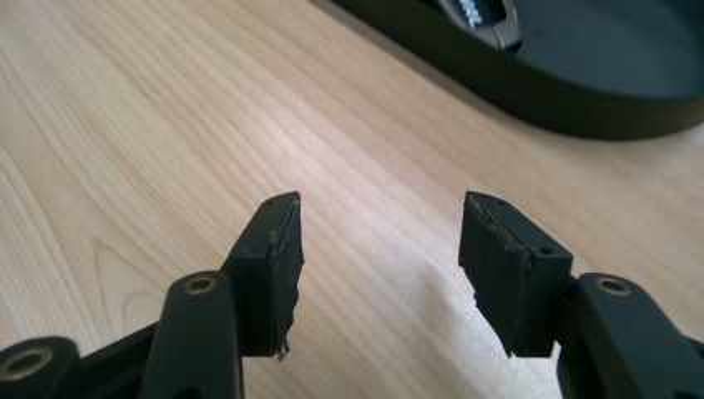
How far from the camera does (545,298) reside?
0.070 metres

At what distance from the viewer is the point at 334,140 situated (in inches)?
6.50

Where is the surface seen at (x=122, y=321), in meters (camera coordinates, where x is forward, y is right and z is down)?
(0.139, -0.089, 0.048)

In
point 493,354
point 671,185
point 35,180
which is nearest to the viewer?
point 493,354

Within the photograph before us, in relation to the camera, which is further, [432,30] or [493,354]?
[432,30]

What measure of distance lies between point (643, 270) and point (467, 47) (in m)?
0.111

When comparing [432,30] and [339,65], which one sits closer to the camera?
[432,30]

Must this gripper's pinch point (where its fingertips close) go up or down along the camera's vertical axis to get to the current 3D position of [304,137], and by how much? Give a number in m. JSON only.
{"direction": "up", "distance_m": 0.035}

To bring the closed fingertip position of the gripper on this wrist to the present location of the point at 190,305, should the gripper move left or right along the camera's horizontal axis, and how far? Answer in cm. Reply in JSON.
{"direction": "left", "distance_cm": 3.6}

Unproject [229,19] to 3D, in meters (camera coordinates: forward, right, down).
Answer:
(0.202, -0.068, -0.101)

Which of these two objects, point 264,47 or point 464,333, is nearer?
point 464,333

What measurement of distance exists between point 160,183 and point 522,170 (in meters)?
0.159

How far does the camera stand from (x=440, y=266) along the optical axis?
13.9 centimetres

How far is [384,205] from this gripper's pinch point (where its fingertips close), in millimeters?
39

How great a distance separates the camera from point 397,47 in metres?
0.185

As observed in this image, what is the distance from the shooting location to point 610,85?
16.6 cm

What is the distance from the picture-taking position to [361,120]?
0.169 meters

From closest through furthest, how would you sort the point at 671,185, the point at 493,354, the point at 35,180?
the point at 493,354 → the point at 671,185 → the point at 35,180

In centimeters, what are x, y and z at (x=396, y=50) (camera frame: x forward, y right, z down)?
(18.4, 2.3, -7.6)

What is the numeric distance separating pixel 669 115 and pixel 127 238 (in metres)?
0.226

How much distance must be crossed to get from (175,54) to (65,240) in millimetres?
108

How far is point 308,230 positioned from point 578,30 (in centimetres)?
16.8

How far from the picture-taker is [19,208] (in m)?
0.162

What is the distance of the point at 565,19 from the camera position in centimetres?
18.4

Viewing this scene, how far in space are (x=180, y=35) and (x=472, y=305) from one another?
0.202 m

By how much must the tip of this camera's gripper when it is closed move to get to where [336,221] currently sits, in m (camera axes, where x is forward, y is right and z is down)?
(0.037, -0.015, 0.003)

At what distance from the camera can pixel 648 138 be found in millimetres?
154
